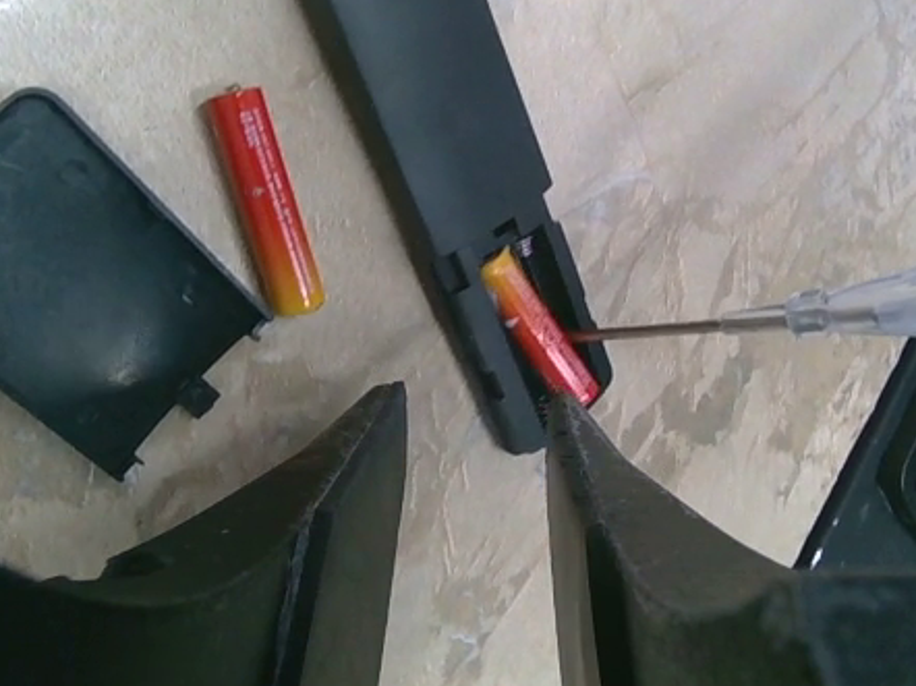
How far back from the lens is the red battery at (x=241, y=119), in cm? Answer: 14.5 cm
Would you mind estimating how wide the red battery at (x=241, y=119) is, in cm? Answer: 1.0 cm
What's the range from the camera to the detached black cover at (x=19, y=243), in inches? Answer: 5.0 in
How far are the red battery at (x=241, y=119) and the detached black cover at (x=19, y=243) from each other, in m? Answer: 0.041 m
